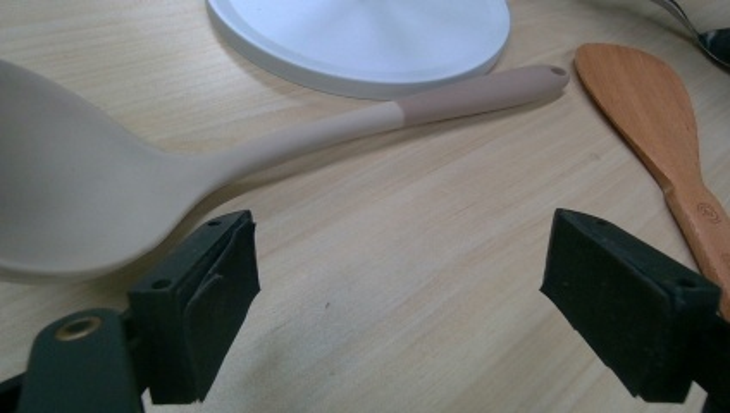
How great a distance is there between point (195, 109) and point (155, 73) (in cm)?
3.5

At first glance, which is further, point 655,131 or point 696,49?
point 696,49

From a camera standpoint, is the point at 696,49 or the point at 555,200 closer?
the point at 555,200

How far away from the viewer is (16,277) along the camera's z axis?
9.9 cm

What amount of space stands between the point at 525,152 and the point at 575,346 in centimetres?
10.4

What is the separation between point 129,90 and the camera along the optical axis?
0.618 feet

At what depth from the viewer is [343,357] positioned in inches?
5.26

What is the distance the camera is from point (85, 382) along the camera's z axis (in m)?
0.050

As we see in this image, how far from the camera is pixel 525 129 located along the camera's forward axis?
0.708 feet

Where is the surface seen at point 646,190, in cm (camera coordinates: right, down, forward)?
(15.4, -0.9, 20.3)

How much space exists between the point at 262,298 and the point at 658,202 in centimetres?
20.8

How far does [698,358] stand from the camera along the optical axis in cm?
6.3

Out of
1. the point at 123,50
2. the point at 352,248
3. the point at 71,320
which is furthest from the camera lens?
the point at 123,50

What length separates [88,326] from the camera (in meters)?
0.062

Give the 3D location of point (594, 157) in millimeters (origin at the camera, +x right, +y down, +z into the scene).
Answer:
(130, -28, 211)

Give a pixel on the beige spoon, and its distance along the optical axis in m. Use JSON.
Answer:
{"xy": [104, 188], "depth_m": 0.152}

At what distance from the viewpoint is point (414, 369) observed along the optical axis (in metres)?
0.135

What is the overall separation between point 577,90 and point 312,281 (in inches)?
8.50
